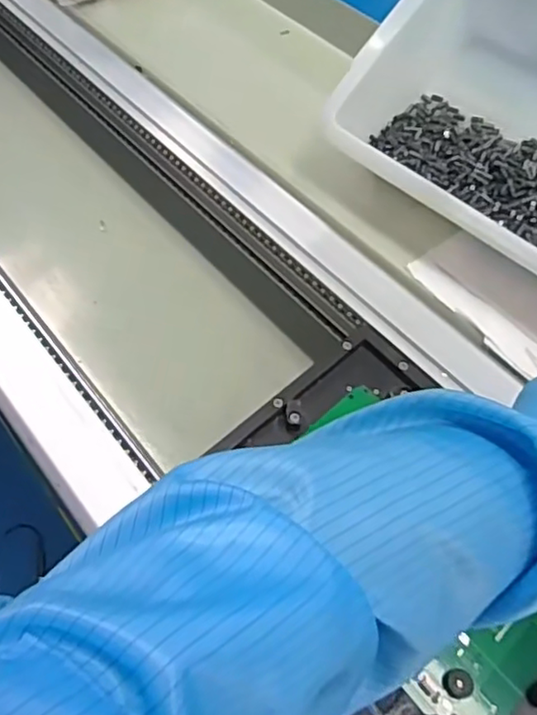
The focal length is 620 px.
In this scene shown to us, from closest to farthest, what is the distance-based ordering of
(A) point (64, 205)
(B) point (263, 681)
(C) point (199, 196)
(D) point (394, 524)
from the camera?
(B) point (263, 681), (D) point (394, 524), (C) point (199, 196), (A) point (64, 205)

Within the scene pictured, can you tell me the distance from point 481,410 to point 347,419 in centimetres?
6.4

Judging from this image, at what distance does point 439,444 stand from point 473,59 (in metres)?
0.399

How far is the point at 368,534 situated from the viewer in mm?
259

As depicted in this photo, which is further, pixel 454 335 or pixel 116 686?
pixel 454 335

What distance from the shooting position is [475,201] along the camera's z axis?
503 millimetres

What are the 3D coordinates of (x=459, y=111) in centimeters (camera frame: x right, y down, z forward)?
(16.9, -21.9, 54.1)

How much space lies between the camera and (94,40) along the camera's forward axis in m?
0.624

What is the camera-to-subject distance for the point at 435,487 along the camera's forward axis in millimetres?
273

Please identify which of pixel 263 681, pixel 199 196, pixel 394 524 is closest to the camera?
pixel 263 681

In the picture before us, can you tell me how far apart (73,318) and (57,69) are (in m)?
0.290

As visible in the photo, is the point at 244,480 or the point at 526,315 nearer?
the point at 244,480

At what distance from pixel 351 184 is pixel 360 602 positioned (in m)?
0.386

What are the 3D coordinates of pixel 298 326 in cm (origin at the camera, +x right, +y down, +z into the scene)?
(2.8, -3.2, 60.0)

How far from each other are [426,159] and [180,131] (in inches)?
8.91

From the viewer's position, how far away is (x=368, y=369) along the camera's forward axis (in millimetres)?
468

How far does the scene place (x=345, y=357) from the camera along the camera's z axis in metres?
0.472

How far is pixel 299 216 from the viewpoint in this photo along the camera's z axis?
20.77 inches

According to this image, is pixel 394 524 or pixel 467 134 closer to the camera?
pixel 394 524

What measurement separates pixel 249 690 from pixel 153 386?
369mm

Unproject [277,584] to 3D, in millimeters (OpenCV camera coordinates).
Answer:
(2, 76, 227)

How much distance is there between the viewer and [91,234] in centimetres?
64.1

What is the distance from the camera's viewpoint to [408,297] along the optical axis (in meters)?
0.494
